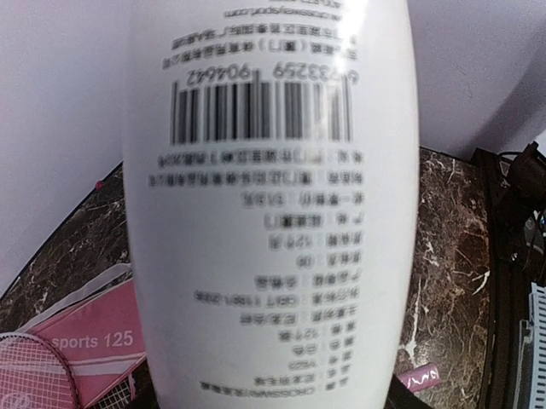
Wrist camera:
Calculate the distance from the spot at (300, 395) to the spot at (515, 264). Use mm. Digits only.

493

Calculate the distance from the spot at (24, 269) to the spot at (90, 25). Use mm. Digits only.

470

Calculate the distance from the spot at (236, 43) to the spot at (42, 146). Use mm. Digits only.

537

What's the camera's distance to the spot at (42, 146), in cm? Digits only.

40.4

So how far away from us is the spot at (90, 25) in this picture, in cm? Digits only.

40.5

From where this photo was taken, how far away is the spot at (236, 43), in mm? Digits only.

43

